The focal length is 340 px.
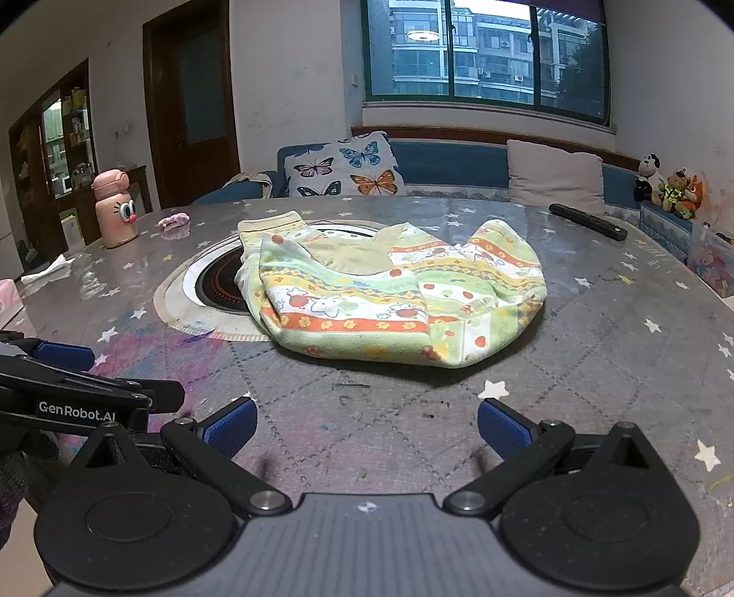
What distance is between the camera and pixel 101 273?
415 mm

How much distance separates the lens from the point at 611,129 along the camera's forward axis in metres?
1.899

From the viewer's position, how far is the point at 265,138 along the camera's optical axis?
1.978 m

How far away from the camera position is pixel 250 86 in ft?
5.859

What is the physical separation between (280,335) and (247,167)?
2.281 m

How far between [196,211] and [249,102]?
1731 millimetres

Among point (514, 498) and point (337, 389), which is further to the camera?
point (337, 389)

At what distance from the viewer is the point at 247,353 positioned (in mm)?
240

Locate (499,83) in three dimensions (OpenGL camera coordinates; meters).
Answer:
(1.044, 1.853, -2.083)

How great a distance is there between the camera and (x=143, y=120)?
1.970 meters

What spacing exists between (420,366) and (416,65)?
2832 mm

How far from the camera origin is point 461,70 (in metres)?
2.097

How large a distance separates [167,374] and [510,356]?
0.251 meters

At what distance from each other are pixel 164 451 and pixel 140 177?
304.3 centimetres

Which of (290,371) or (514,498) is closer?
(514,498)

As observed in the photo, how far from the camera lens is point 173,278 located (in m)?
0.371

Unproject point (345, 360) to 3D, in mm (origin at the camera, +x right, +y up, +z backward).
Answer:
(-15, -29, -230)

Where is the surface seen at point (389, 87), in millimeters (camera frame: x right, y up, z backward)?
(177, 1852, -2287)

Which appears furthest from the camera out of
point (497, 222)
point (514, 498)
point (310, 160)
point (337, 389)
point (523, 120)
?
point (523, 120)

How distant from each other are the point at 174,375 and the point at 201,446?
178 millimetres

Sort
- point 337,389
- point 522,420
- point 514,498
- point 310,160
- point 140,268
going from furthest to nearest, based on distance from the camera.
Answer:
point 310,160 > point 140,268 > point 337,389 > point 522,420 > point 514,498

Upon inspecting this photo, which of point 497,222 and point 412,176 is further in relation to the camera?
point 412,176

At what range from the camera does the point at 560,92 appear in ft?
6.452
